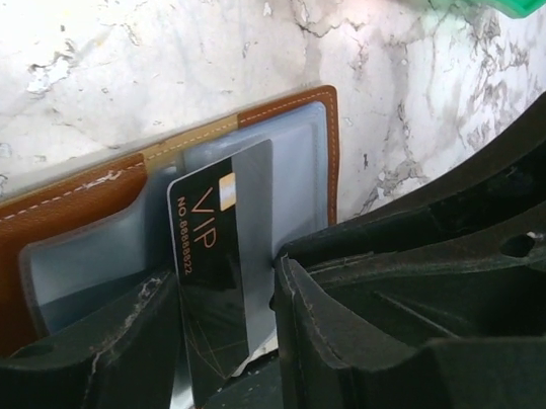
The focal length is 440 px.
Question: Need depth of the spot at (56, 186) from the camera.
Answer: It's about 11.0 centimeters away.

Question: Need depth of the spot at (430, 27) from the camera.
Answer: It's about 27.8 centimeters away.

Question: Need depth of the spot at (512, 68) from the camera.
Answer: It's about 45.9 centimeters away.

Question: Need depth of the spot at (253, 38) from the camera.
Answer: It's about 15.9 centimeters away.

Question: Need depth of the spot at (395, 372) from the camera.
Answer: It's about 4.2 centimeters away.

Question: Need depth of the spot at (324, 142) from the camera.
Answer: It's about 19.1 centimeters away.

